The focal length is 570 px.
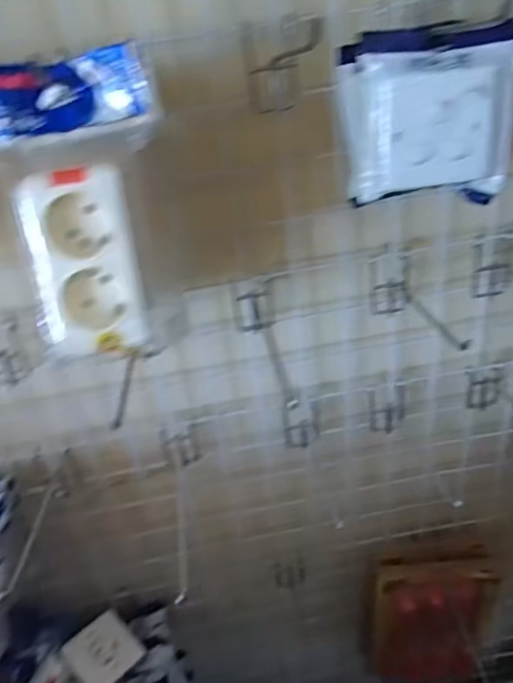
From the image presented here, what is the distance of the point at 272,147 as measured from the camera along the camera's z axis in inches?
19.93

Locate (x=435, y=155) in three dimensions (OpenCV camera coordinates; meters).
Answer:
(0.139, -0.144, 0.436)

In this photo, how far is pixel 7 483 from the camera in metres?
0.681

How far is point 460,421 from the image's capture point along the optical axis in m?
0.769

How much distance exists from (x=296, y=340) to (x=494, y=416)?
0.289 metres

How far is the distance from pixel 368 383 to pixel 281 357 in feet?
0.369

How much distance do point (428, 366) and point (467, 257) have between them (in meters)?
0.154

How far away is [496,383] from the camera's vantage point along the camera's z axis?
28.57 inches

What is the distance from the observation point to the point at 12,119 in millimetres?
312

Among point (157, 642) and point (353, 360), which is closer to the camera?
point (353, 360)

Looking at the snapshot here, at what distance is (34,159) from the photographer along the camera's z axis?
323 mm

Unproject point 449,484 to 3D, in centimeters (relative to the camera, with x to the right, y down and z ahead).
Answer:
(27.4, 20.2, 84.6)

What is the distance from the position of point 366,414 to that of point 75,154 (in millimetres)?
510

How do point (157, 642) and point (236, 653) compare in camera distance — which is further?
point (236, 653)

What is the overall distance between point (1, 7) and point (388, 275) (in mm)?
435

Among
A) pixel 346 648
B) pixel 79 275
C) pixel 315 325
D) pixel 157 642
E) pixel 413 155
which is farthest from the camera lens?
pixel 346 648

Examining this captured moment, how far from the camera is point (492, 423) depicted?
0.773 meters

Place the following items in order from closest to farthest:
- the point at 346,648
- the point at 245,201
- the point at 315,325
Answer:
the point at 245,201
the point at 315,325
the point at 346,648

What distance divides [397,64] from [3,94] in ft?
0.892

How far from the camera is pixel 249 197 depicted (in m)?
0.535

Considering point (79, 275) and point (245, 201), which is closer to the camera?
point (79, 275)

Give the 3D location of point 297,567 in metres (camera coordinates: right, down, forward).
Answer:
(0.060, 0.336, 0.896)

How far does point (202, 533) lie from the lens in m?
0.844
